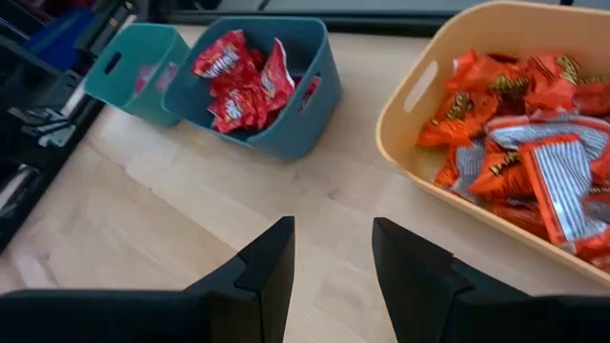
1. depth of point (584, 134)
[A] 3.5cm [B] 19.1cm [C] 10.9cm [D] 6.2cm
B
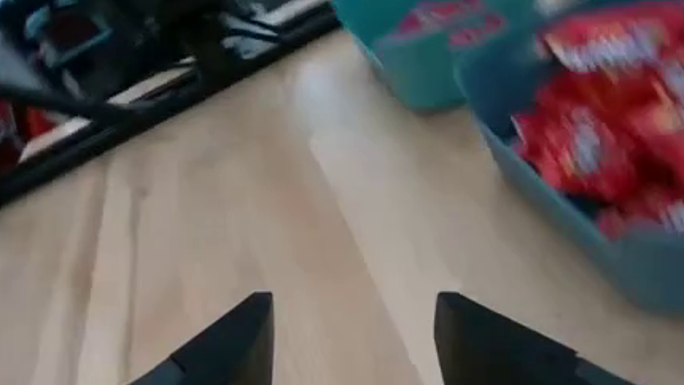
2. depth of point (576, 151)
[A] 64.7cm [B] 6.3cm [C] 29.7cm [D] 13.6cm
C
